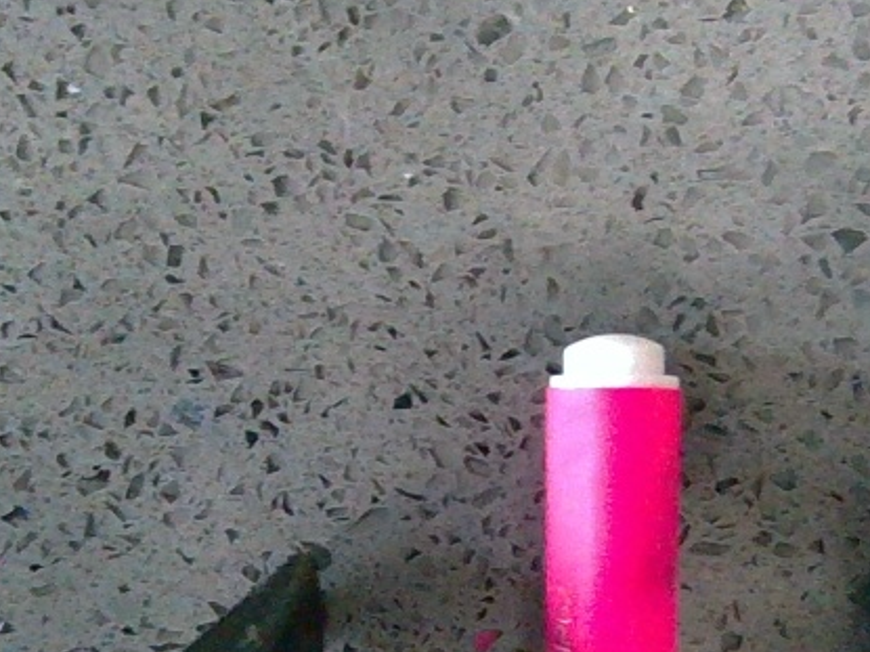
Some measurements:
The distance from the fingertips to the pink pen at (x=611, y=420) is 2 cm.
